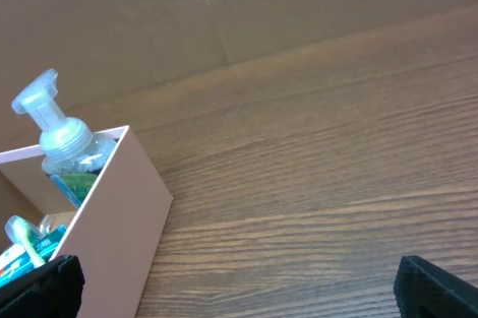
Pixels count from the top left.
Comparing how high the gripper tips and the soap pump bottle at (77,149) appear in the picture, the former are lower.
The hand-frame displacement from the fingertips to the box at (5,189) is 0.261 m left, 0.120 m down and 0.247 m forward.
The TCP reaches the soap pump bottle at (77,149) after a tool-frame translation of 0.137 m left, 0.045 m down and 0.189 m forward.
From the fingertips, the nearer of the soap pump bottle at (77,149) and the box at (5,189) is the soap pump bottle.
